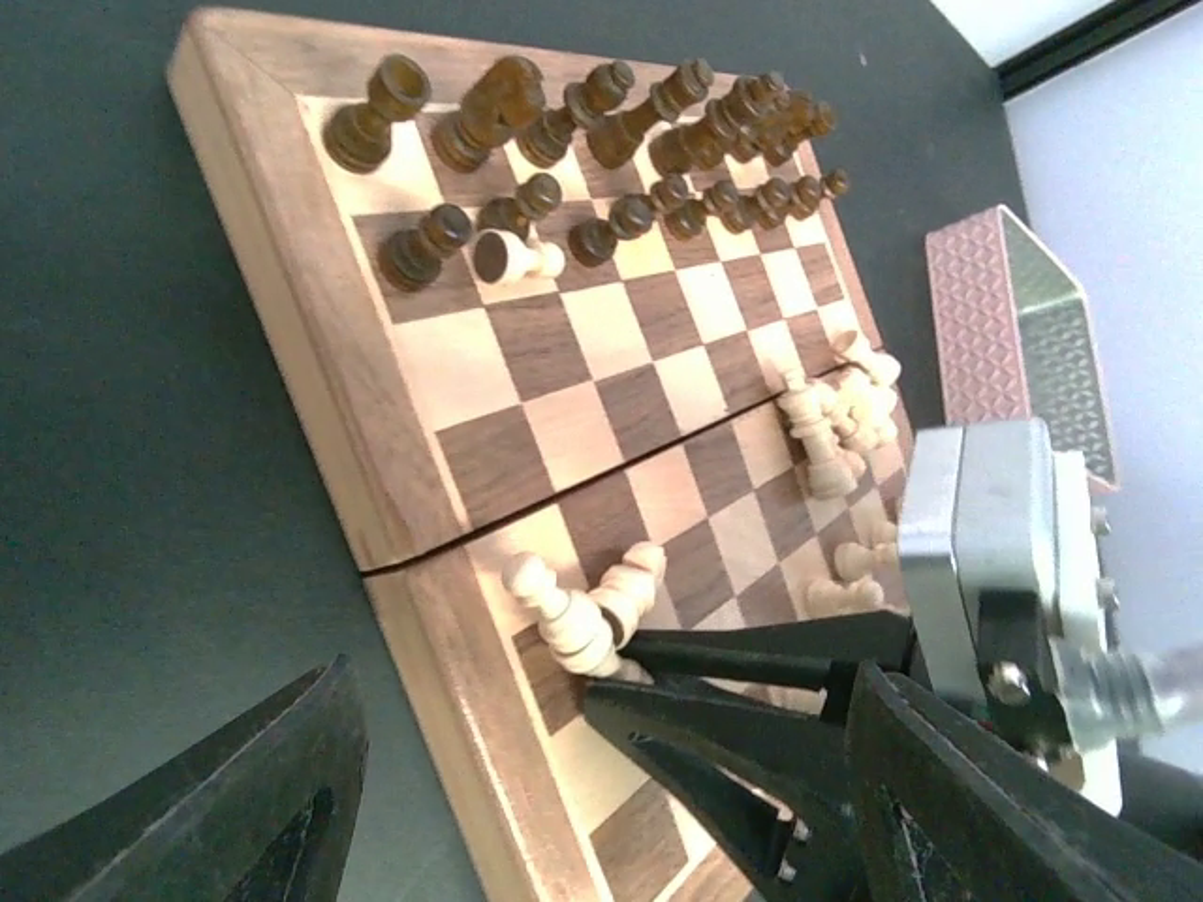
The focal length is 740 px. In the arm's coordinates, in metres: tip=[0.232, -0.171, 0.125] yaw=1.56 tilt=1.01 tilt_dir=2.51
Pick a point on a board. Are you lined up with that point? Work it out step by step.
Board: at (457, 403)
Where the gripper would land, going straight down: (286, 701)
Offset right in the picture ~ 0.026 m
Offset up in the picture ~ 0.077 m
Picture right, in the arm's axes = (cos(yaw), sin(yaw)) = (cos(1.56), sin(1.56)) = (0.011, 1.000)
Picture up, in the arm's axes = (-sin(yaw), cos(yaw)) = (-1.000, 0.011)
Move = offset right * picture right + offset up * picture up = 0.026 * (0.011, 1.000) + 0.077 * (-1.000, 0.011) = (-0.077, 0.027) m
New position = tip + move = (0.232, -0.171) + (-0.077, 0.027) = (0.155, -0.144) m
Length of the move = sqrt((-0.077)**2 + 0.027**2) = 0.082 m
Lined up (within 0.02 m)? 0.082 >= 0.02, so no
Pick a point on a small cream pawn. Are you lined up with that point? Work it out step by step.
Small cream pawn: at (502, 258)
Where the gripper would land, going straight down: (286, 701)
Offset right in the picture ~ 0.029 m
Offset up in the picture ~ 0.117 m
Picture right, in the arm's axes = (cos(yaw), sin(yaw)) = (cos(1.56), sin(1.56)) = (0.011, 1.000)
Picture up, in the arm's axes = (-sin(yaw), cos(yaw)) = (-1.000, 0.011)
Move = offset right * picture right + offset up * picture up = 0.029 * (0.011, 1.000) + 0.117 * (-1.000, 0.011) = (-0.117, 0.030) m
New position = tip + move = (0.232, -0.171) + (-0.117, 0.030) = (0.115, -0.141) m
Length of the move = sqrt((-0.117)**2 + 0.030**2) = 0.121 m
Lined up (within 0.02 m)? 0.121 >= 0.02, so no
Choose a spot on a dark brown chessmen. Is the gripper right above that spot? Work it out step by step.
Dark brown chessmen: at (358, 136)
Where the gripper would land, going straight down: (286, 701)
Offset right in the picture ~ -0.014 m, after correcting for the viewing angle (in raw pixels, the point is right of the landing spot)
Offset up in the picture ~ 0.136 m
Picture right, in the arm's axes = (cos(yaw), sin(yaw)) = (cos(1.56), sin(1.56)) = (0.011, 1.000)
Picture up, in the arm's axes = (-sin(yaw), cos(yaw)) = (-1.000, 0.011)
Move = offset right * picture right + offset up * picture up = -0.014 * (0.011, 1.000) + 0.136 * (-1.000, 0.011) = (-0.136, -0.013) m
New position = tip + move = (0.232, -0.171) + (-0.136, -0.013) = (0.096, -0.184) m
Length of the move = sqrt((-0.136)**2 + (-0.013)**2) = 0.137 m
Lined up (within 0.02 m)? 0.137 >= 0.02, so no
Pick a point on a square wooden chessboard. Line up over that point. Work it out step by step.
Square wooden chessboard: at (570, 418)
Where the gripper would land, going straight down: (286, 701)
Offset right in the picture ~ 0.065 m
Offset up in the picture ~ 0.083 m
Picture right, in the arm's axes = (cos(yaw), sin(yaw)) = (cos(1.56), sin(1.56)) = (0.011, 1.000)
Picture up, in the arm's axes = (-sin(yaw), cos(yaw)) = (-1.000, 0.011)
Move = offset right * picture right + offset up * picture up = 0.065 * (0.011, 1.000) + 0.083 * (-1.000, 0.011) = (-0.082, 0.066) m
New position = tip + move = (0.232, -0.171) + (-0.082, 0.066) = (0.150, -0.105) m
Length of the move = sqrt((-0.082)**2 + 0.066**2) = 0.105 m
Lined up to begin with (within 0.02 m)? 0.105 >= 0.02, so no
